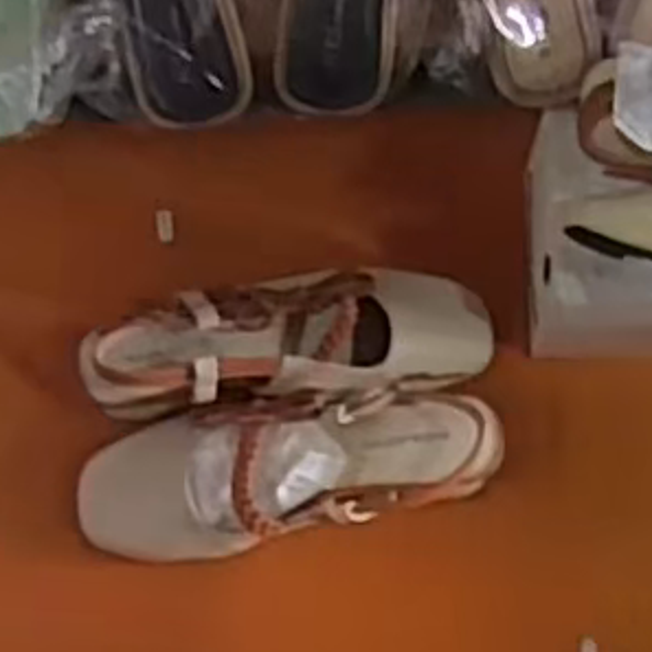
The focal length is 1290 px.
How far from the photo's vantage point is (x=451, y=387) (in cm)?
73.3

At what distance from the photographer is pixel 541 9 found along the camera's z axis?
681 mm

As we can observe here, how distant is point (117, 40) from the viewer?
26.61 inches

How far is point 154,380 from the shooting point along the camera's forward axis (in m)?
0.720

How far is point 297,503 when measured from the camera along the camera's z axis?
2.285ft

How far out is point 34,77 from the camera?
669 millimetres

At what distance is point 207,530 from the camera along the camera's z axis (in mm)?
702

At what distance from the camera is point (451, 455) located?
71.3cm

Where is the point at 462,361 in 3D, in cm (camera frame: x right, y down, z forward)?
(7.9, 2.0, 75.1)

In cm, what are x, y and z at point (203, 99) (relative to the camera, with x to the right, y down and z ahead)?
(-6.7, -12.4, 69.9)

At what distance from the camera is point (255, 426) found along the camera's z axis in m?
0.716
